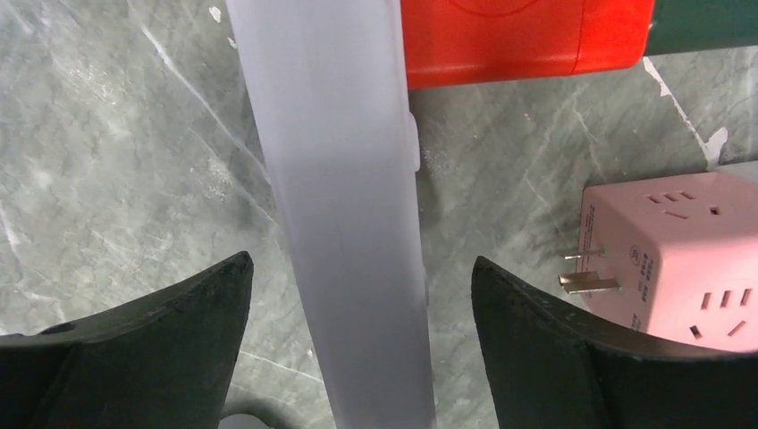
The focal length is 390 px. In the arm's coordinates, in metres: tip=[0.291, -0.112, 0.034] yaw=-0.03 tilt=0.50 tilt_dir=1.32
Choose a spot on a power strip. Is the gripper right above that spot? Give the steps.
Power strip: pixel (664, 277)
Where the gripper would land: (362, 262)
Error right in the picture ≈ 0.100 m
Error up in the picture ≈ 0.007 m (measured in the arm's xy plane; from this camera angle, the point appears below the landing spot)
Picture right, in the arm's axes = (cos(yaw), sin(yaw)) = (cos(-0.03), sin(-0.03)) = (1.000, -0.030)
Picture up, in the arm's axes = (-sin(yaw), cos(yaw)) = (0.030, 1.000)
Move = error right × picture right + error up × picture up = 0.100 × (1.000, -0.030) + 0.007 × (0.030, 1.000) = (0.100, 0.004) m
New position = tip + move = (0.291, -0.112) + (0.100, 0.004) = (0.391, -0.108) m
Distance to move = √(0.100² + 0.004²) = 0.100 m
Lined up (within 0.02 m)? 0.100 ≥ 0.02, so no
